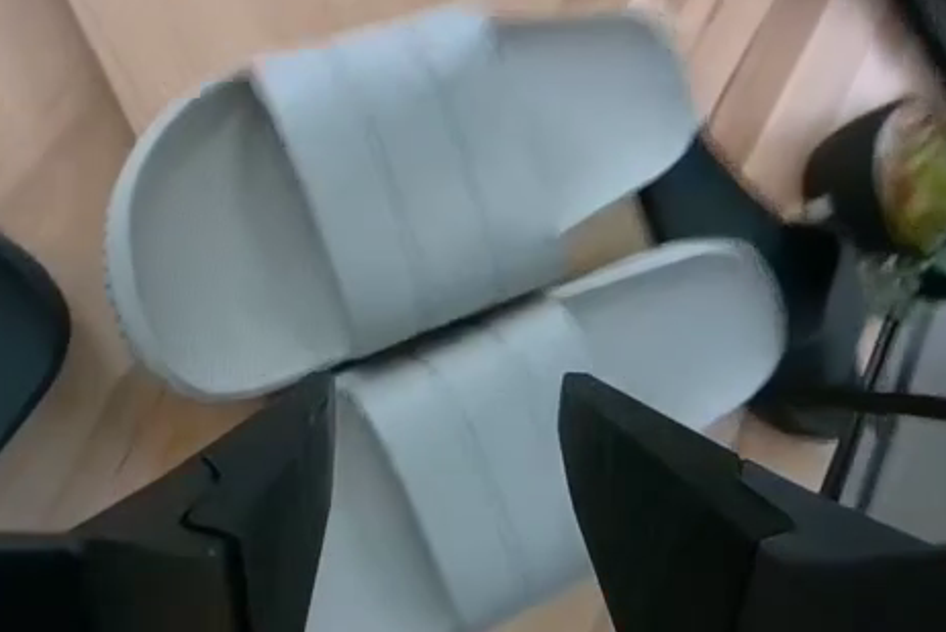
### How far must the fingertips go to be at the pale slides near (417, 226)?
3.6 inches

